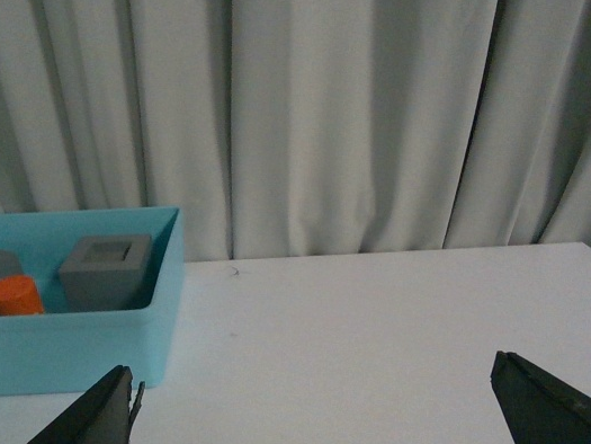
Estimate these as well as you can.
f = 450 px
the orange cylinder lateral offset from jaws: left by 26.1 centimeters
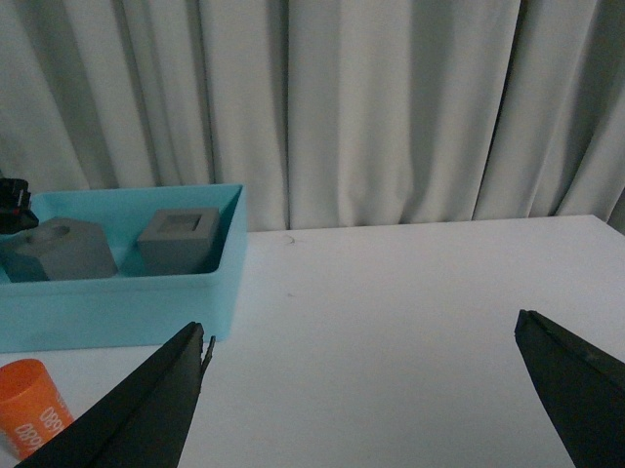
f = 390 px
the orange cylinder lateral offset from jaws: left by 23.5 centimeters
